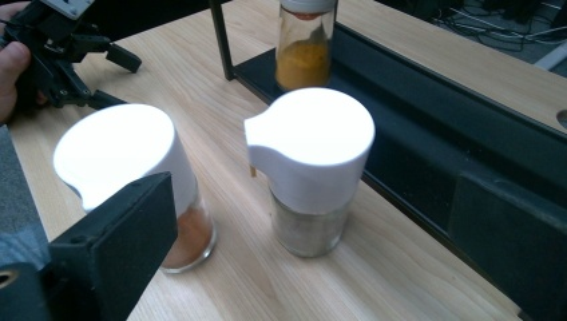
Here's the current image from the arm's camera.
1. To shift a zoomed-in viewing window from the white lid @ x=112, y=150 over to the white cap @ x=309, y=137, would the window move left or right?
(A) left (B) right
(B) right
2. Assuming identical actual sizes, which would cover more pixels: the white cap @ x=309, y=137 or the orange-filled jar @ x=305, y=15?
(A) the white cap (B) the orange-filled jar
(A) the white cap
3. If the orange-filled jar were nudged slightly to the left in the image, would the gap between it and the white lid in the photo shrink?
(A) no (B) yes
(B) yes
